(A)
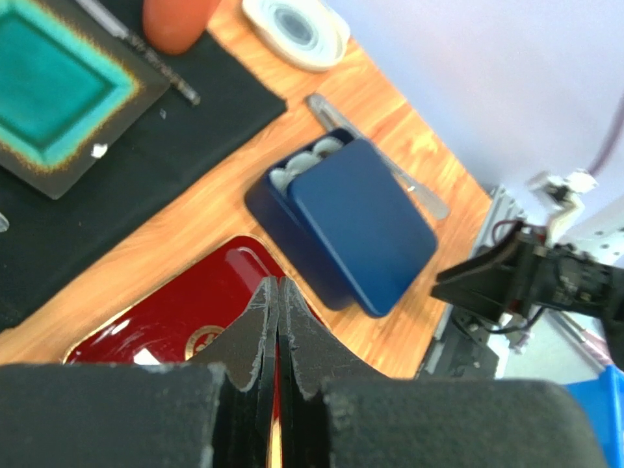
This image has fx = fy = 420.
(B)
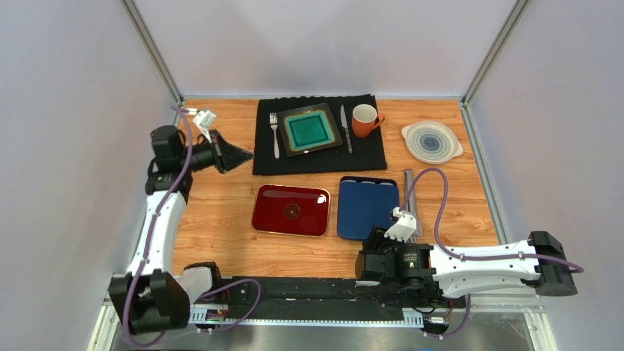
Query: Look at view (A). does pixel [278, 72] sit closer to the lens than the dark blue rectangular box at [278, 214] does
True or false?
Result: false
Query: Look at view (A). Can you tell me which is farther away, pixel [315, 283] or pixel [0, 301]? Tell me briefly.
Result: Pixel [315, 283] is farther.
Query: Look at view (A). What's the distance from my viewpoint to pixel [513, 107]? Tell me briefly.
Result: About 81.4 cm.
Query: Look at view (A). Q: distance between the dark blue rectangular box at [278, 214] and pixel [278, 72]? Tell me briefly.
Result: About 28.2 cm apart.
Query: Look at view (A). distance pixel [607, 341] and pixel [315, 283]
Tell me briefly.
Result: Around 27.6 cm.
